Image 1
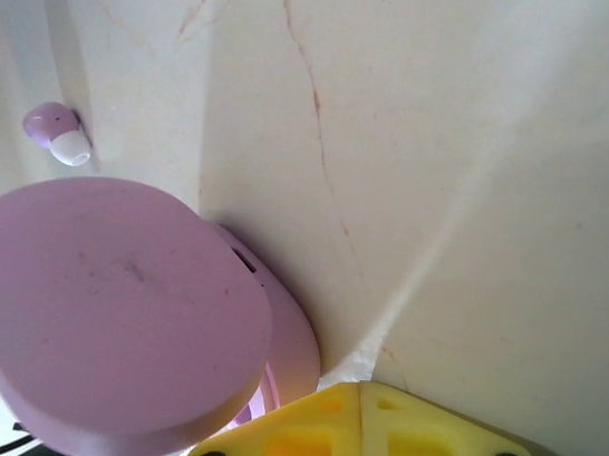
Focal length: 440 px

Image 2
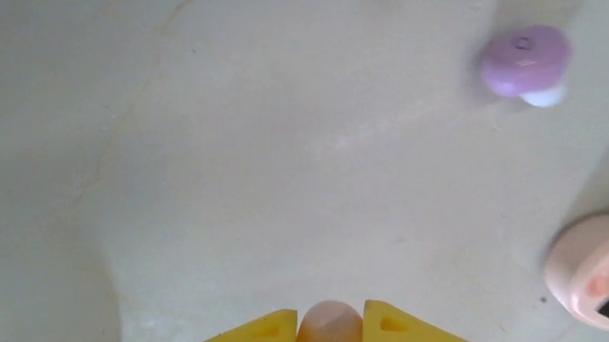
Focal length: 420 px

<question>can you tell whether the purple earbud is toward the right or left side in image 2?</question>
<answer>right</answer>
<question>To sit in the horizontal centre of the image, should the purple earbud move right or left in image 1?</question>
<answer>right</answer>
